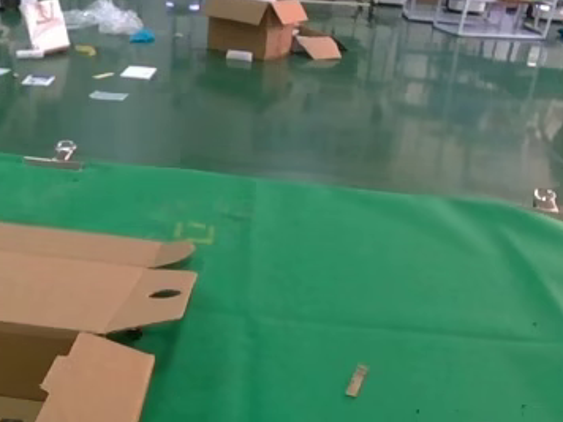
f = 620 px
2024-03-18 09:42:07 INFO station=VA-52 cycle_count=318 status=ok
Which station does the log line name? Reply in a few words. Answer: VA-52
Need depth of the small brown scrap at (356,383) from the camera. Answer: 0.46 m
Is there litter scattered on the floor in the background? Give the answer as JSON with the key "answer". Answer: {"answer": "yes"}
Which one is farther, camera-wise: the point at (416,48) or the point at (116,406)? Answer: the point at (416,48)
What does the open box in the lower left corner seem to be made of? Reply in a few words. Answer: Brown cardboard
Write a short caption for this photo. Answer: Messy workspace with a green sheet
